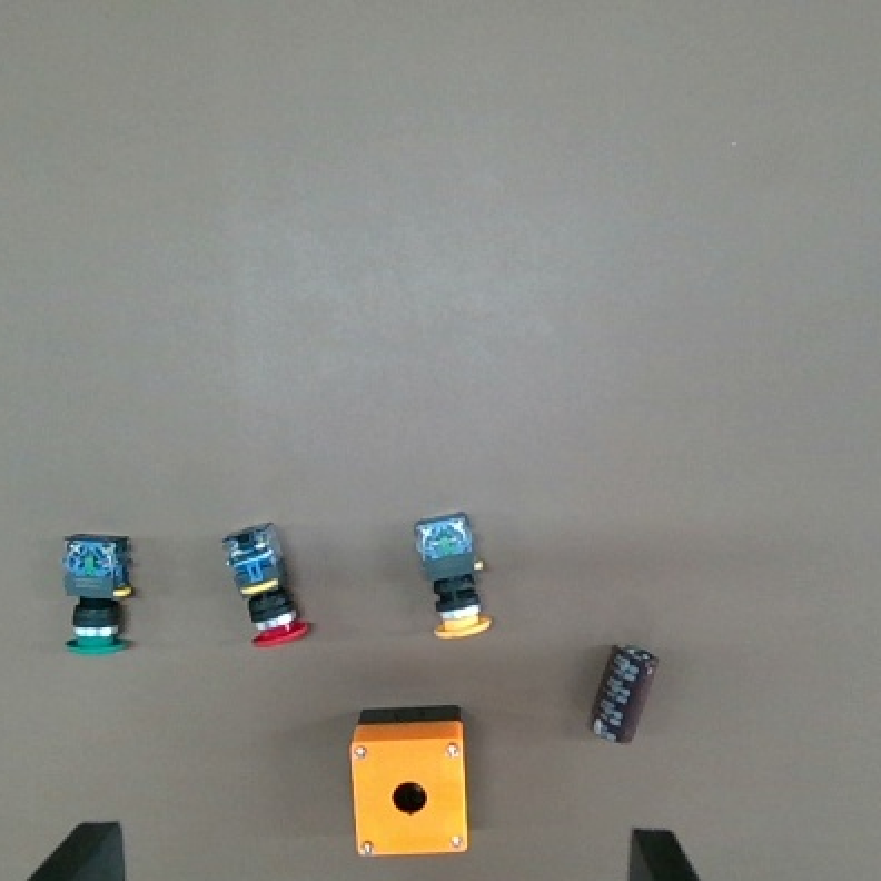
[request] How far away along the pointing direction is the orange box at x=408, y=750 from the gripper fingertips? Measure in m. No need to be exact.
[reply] Around 0.37 m
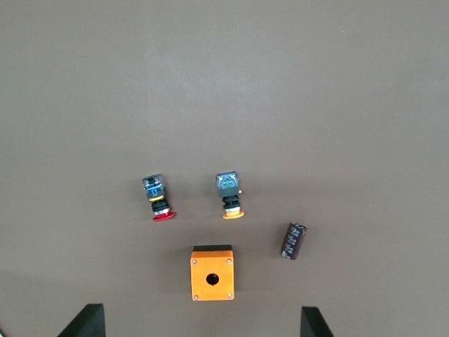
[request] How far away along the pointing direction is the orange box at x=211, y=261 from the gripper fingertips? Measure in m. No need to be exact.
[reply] Around 0.39 m
